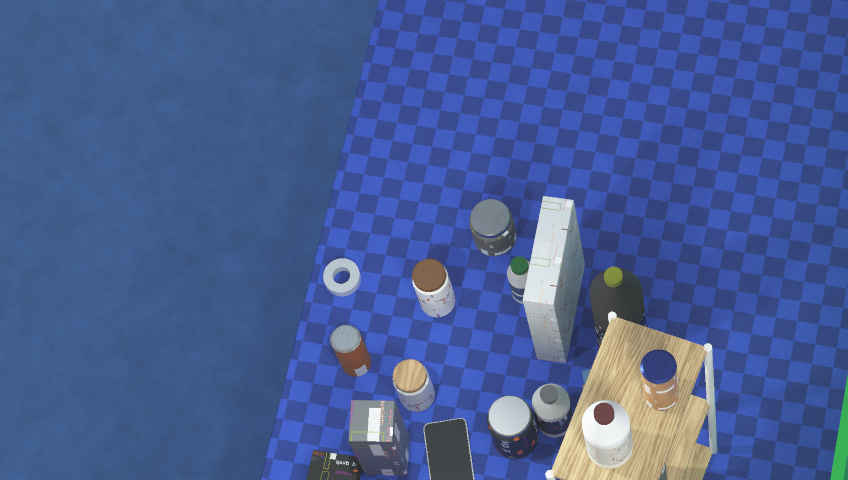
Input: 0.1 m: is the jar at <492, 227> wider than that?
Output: nope
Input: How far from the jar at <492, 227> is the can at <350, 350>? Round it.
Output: 0.3 m
